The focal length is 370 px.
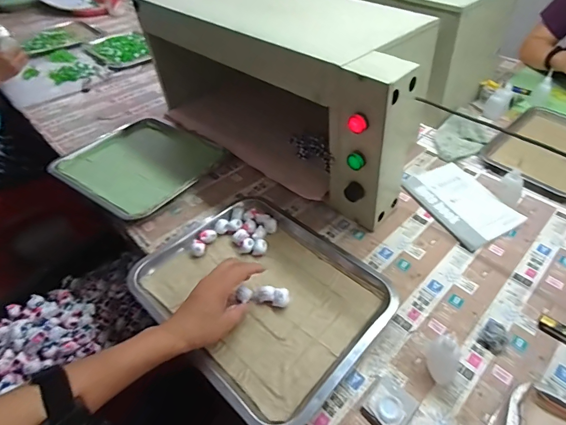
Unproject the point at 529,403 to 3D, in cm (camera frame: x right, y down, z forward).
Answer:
(28.5, 22.1, 40.7)

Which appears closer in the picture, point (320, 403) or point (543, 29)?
point (320, 403)

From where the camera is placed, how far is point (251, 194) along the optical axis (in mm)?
718

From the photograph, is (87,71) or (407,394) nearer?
(407,394)

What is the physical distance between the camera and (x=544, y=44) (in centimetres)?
95.1

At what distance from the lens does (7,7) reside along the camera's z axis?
5.370ft

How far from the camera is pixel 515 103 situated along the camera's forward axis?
85.2 centimetres

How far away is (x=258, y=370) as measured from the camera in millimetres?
485

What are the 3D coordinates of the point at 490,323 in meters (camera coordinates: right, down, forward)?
(0.290, 0.155, 0.490)

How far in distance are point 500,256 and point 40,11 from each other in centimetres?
195.7

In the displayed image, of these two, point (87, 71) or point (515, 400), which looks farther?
point (87, 71)

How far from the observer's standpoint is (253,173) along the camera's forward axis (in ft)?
2.510

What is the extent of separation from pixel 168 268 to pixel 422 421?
0.412 m

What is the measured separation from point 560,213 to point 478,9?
1.424 ft

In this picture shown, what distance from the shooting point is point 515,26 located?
5.626 ft

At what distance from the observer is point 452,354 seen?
42.4cm

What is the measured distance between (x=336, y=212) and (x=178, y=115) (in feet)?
1.585

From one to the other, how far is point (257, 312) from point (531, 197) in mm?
550

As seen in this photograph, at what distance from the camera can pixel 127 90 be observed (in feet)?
3.472

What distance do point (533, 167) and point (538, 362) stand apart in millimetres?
428

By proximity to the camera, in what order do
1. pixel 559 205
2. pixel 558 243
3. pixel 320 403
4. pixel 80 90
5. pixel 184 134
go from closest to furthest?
1. pixel 320 403
2. pixel 558 243
3. pixel 559 205
4. pixel 184 134
5. pixel 80 90

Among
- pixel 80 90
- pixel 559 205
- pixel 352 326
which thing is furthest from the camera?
pixel 80 90

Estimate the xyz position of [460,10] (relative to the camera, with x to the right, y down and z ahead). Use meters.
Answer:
(0.343, -0.391, 0.650)
